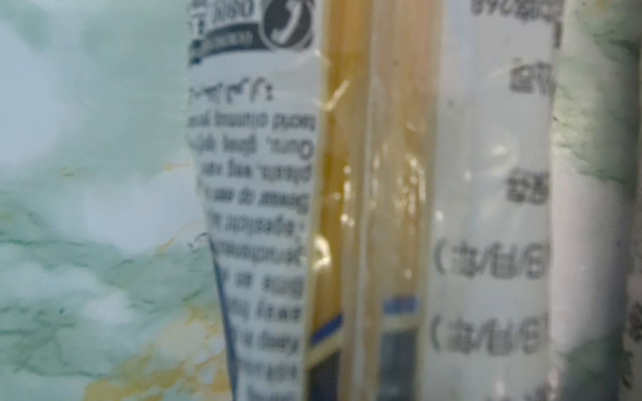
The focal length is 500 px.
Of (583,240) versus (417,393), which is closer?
(417,393)

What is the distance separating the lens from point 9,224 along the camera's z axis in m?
0.126

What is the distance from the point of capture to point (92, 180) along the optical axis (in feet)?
0.395

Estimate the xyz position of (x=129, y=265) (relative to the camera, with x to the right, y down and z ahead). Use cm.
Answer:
(-4.2, 1.2, 12.2)

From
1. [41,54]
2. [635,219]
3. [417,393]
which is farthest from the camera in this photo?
[41,54]

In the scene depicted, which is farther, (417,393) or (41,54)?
(41,54)

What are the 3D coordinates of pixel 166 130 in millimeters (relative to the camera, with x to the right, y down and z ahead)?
(-34, -16, 116)

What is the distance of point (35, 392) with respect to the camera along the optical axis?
0.130 m

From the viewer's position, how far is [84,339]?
0.415ft

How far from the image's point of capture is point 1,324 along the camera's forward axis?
5.09 inches

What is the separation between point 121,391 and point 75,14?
81mm

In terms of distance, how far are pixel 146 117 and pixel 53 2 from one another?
0.033 m

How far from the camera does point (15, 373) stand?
0.428 ft

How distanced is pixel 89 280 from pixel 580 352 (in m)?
0.110

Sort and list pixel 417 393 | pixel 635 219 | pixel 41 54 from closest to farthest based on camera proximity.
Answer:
pixel 417 393
pixel 635 219
pixel 41 54

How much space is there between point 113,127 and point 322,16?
74mm

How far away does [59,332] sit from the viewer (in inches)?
5.01

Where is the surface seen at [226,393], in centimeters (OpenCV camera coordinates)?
(-2.0, 3.9, 12.3)

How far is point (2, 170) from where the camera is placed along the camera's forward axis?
12.4 centimetres

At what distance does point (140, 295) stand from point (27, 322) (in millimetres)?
27

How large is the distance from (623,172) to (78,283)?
12.3cm

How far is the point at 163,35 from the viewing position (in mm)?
112
